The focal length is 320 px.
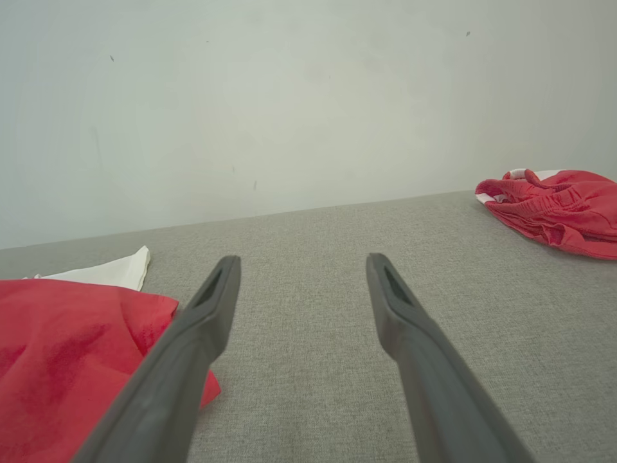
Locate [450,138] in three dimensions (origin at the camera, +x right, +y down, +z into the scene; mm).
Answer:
(254, -166, 562)

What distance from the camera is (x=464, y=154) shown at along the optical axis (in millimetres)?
573

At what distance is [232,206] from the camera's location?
2.060ft

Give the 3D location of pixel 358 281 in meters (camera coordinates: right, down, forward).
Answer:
(0.045, 0.044, 0.275)

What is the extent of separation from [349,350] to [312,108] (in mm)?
450

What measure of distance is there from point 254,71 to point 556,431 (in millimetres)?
573

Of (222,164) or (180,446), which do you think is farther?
(222,164)

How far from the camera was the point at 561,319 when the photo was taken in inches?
8.29

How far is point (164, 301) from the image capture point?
9.14 inches

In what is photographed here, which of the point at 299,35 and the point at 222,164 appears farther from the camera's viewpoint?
the point at 222,164

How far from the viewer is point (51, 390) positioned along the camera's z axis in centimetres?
16.3

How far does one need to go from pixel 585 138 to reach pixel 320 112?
483 millimetres

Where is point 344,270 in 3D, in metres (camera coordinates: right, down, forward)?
(0.034, 0.036, 0.291)

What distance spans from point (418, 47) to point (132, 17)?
0.46 meters

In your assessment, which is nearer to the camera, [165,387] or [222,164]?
[165,387]

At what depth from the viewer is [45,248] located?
0.46 metres

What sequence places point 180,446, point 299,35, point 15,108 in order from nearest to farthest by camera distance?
point 180,446
point 299,35
point 15,108

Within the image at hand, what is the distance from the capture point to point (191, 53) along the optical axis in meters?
0.52

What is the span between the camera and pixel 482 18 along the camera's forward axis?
491mm

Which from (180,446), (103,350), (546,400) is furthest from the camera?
(103,350)

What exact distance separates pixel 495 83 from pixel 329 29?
287mm

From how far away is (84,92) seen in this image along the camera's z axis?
552mm

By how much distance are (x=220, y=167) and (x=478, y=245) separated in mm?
462
